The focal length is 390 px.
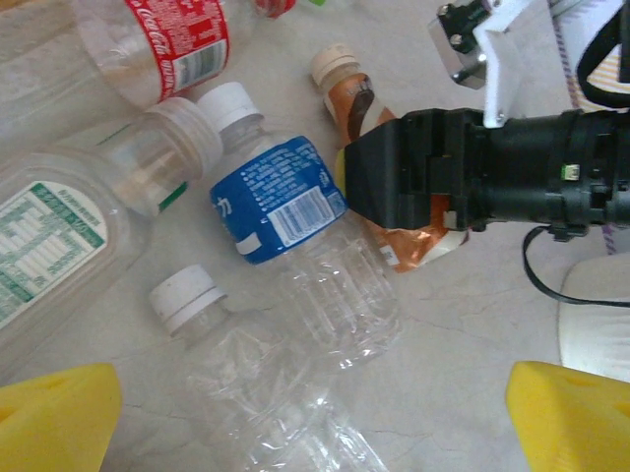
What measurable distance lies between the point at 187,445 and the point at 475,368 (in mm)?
240

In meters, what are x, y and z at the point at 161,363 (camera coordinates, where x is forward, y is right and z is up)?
(0.195, -0.075, -0.064)

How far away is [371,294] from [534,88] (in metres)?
0.409

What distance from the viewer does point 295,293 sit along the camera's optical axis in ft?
0.804

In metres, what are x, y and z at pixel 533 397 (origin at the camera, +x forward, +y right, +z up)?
(0.084, 0.049, -0.035)

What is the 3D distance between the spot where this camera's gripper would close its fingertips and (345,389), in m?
0.171

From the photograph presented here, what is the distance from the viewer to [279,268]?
0.794 ft

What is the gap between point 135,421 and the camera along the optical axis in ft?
0.600

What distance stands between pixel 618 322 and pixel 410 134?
1.038 feet

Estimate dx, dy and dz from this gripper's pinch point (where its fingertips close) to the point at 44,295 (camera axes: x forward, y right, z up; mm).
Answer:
(34, -89, 16)

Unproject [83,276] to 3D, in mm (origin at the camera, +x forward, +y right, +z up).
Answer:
(135, -80, -14)

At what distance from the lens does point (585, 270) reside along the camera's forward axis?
16.88 inches

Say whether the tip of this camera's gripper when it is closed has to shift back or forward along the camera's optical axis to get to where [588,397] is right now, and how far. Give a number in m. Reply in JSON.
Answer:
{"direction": "back", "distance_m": 0.022}

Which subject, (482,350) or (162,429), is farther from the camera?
(482,350)

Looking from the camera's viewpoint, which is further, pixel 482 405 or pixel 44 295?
pixel 482 405

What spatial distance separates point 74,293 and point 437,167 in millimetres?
170

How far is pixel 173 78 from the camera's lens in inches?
7.03

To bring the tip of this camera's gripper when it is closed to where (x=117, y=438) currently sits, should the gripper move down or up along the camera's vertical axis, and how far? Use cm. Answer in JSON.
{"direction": "down", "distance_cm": 5.8}

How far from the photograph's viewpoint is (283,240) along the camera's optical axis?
0.608 ft

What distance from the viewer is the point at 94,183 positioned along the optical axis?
0.142 metres

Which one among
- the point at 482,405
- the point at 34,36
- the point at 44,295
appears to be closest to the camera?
the point at 44,295

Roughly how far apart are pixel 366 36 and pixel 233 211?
235 mm

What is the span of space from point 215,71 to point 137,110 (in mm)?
46

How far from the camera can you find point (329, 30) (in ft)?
1.024

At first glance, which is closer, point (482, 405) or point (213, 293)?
point (213, 293)

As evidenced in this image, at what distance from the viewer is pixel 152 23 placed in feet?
0.539

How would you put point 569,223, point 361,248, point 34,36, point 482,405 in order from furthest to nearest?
point 482,405, point 361,248, point 569,223, point 34,36
